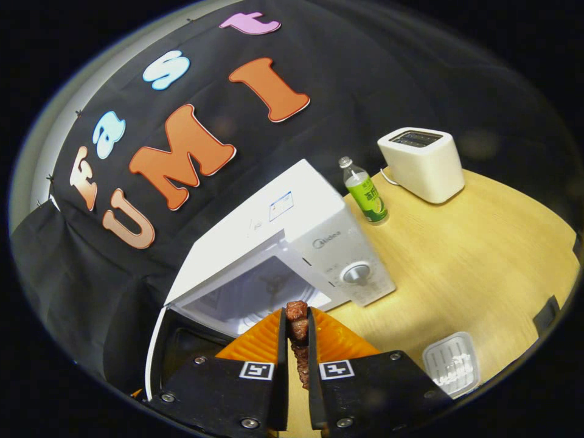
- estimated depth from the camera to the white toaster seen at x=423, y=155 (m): 0.296
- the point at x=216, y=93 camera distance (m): 0.451
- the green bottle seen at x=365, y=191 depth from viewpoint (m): 0.412
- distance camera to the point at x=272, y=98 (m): 0.487
